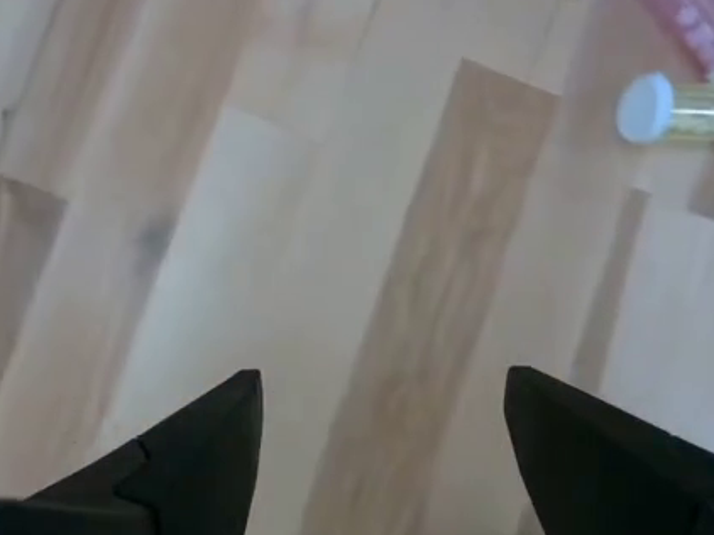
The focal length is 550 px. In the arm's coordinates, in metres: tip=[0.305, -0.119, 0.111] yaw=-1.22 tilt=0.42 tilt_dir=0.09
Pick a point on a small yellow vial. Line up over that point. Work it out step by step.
Small yellow vial: pixel (669, 112)
Going straight down, the gripper lands at: (326, 361)
Error right in the picture ~ 0.134 m
Error up in the picture ~ 0.099 m
Picture right, in the arm's axes = (cos(yaw), sin(yaw)) = (cos(-1.22), sin(-1.22)) = (0.344, -0.939)
Picture up, in the arm's axes = (-sin(yaw), cos(yaw)) = (0.939, 0.344)
Move = error right * picture right + error up * picture up = 0.134 * (0.344, -0.939) + 0.099 * (0.939, 0.344) = (0.139, -0.092) m
Target = tip + move = (0.305, -0.119) + (0.139, -0.092) = (0.444, -0.211) m
Distance to move = sqrt(0.139**2 + (-0.092)**2) = 0.167 m
Lined up before the move (within 0.02 m)? 0.167 >= 0.02, so no
